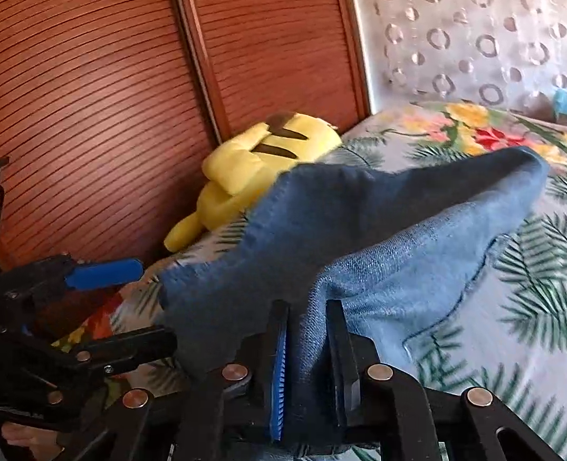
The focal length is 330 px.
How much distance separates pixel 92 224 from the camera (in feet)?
2.349

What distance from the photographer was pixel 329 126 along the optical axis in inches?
33.98

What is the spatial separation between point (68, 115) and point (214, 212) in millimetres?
420

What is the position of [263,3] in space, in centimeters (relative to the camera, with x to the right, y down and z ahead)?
(-7.2, -70.9, 85.9)

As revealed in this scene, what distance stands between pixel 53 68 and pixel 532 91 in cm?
223.1

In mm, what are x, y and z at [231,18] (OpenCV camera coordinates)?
(-157, -607, 804)

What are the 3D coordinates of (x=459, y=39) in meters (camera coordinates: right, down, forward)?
(1.059, -1.180, 1.567)

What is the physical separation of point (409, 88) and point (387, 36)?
40.2cm

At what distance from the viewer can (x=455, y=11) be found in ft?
4.791

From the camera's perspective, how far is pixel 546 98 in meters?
1.383

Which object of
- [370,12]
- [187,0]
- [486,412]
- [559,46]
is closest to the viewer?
[486,412]

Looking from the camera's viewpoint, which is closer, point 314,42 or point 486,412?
point 486,412

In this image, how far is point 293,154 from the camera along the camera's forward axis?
0.778 m

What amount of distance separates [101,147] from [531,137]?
4.530 ft

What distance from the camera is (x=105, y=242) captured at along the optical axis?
752 mm

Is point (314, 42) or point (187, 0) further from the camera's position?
point (314, 42)

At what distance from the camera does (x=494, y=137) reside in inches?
38.13

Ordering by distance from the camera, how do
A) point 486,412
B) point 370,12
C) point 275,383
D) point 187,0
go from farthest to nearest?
1. point 370,12
2. point 187,0
3. point 275,383
4. point 486,412

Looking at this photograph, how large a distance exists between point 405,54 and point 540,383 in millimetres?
2255

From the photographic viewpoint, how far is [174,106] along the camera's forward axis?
2.588 ft

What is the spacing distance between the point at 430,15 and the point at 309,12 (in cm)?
115.2

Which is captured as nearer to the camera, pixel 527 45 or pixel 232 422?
pixel 232 422

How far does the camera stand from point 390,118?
1.210 metres
